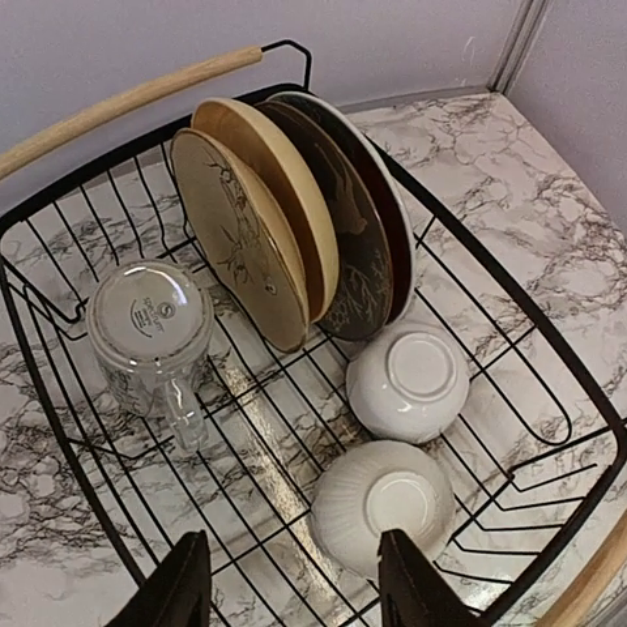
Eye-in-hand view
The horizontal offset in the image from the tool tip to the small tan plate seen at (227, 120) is four centimetres to the left.
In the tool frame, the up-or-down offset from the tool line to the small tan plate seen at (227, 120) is ten centimetres up.
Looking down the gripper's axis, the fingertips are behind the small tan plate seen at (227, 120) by twenty-four centimetres.
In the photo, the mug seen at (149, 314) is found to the left of the gripper.
